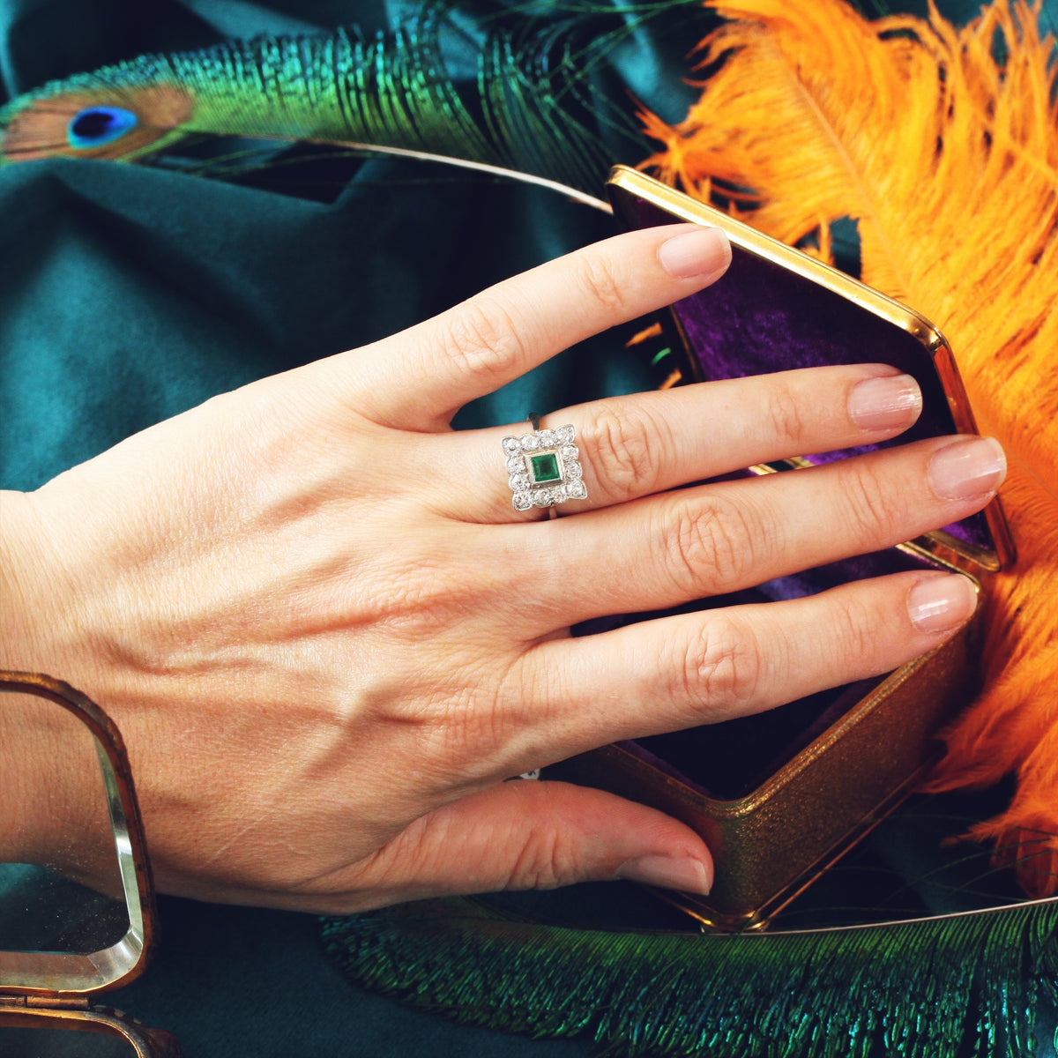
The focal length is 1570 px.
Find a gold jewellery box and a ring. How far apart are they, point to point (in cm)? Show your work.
Gold jewellery box: pixel (845, 728), depth ≈ 26.6 cm
Ring: pixel (544, 466), depth ≈ 26.2 cm
Gap across the image ≈ 6.8 cm
Depth gap = 26.6 − 26.2 = 0.4 cm
Total distance = √(gap across the image² + depth gap²) = √(6.8² + 0.4²) = 6.8 cm
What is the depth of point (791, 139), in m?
0.313
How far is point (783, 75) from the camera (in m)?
0.316
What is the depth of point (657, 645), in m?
0.258
